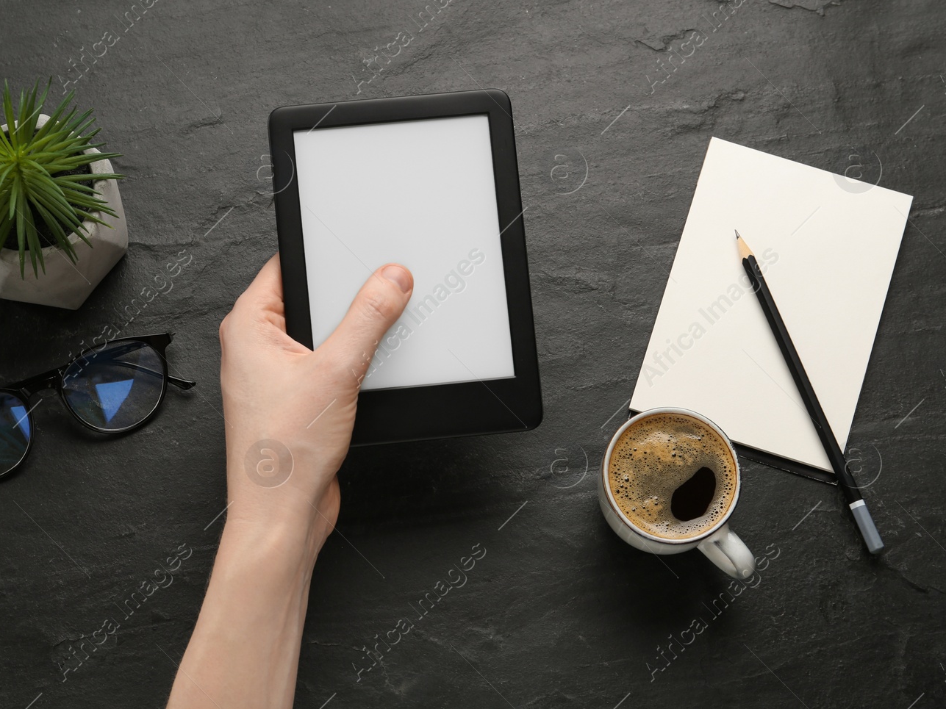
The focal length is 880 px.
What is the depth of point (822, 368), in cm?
45.0
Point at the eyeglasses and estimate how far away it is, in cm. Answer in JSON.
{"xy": [79, 385], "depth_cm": 44.7}
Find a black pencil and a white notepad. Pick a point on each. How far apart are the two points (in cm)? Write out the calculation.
Black pencil: at (810, 401), depth ≈ 44.0 cm
White notepad: at (805, 283), depth ≈ 45.3 cm
Difference across the image ≈ 6.0 cm
Depth difference = 45.3 − 44.0 = 1.3 cm
Straight-line distance = √(difference across the image² + depth difference²) = √(6.0² + 1.3²) = 6.1 cm
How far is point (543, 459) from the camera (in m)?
0.45
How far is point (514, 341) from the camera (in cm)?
40.0
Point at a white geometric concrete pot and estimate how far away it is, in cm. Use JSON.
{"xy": [56, 265], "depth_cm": 40.5}
